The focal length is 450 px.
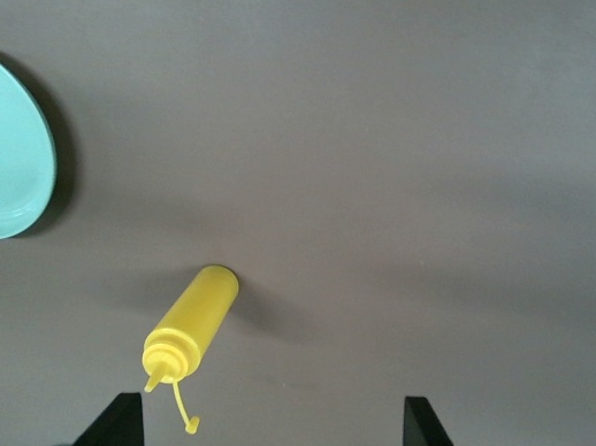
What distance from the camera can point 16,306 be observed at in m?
0.53

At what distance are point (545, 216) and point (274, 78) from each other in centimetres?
28.7

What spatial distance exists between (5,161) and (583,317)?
0.62 meters

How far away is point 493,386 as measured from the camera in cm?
48.5

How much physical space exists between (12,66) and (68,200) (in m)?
0.14

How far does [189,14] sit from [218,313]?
0.27 meters

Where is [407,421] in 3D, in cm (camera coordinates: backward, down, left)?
(-13.8, 6.4, -3.5)

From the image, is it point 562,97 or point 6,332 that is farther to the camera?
point 6,332

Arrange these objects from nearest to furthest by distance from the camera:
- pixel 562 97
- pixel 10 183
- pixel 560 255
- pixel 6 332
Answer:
pixel 562 97
pixel 560 255
pixel 10 183
pixel 6 332

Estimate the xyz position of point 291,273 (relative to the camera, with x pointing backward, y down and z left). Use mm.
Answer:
(-470, 53, 7)

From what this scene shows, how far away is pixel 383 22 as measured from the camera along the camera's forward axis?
0.39m

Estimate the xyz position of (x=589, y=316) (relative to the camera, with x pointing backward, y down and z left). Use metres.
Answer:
(-0.446, 0.097, -0.301)

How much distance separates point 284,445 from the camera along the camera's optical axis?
1.799 feet

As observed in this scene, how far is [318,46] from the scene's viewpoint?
15.70 inches

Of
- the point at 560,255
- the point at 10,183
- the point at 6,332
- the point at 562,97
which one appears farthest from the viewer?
the point at 6,332

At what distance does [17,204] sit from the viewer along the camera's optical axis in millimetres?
472

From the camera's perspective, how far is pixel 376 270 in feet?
1.50

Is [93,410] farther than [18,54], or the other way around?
[93,410]

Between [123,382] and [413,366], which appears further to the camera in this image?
[123,382]

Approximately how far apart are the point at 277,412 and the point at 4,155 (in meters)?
0.41

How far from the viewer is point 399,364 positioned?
0.49 metres

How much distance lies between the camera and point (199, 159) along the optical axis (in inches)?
17.50

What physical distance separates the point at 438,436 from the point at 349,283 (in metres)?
0.35
